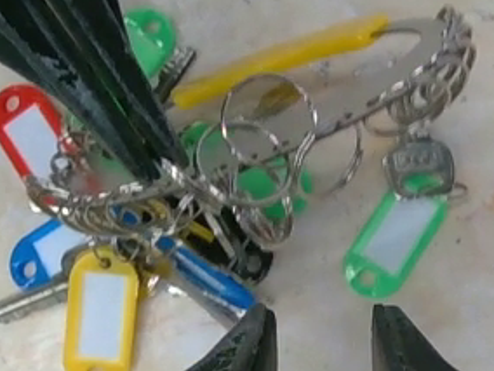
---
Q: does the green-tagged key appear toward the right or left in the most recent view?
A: right
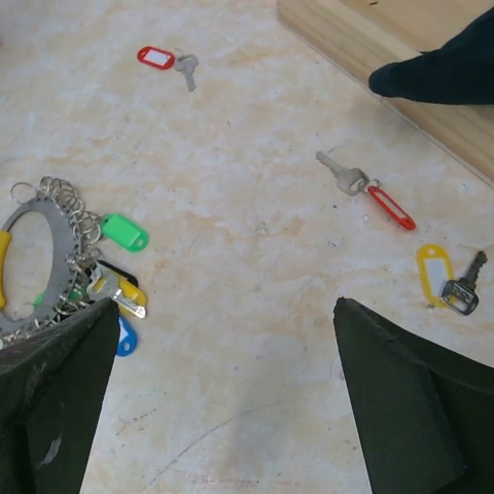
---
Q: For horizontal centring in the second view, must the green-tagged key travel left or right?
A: right
